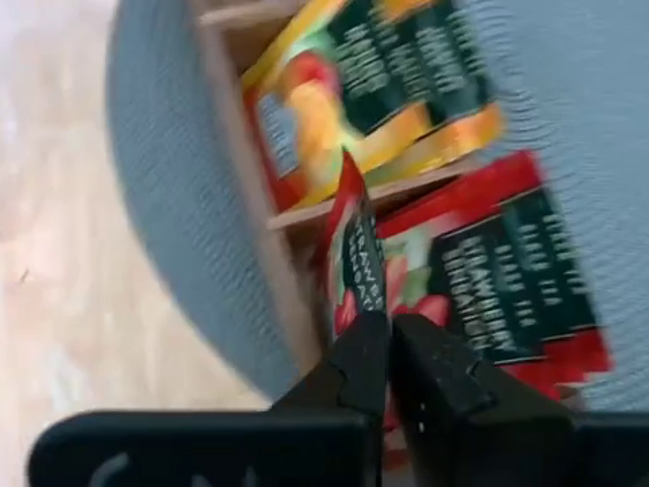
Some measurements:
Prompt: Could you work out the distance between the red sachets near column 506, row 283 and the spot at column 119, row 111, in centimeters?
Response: 17.4 cm

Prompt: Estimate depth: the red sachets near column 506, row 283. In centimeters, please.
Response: 12.5 cm

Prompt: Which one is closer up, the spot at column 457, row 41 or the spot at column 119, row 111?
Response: the spot at column 457, row 41

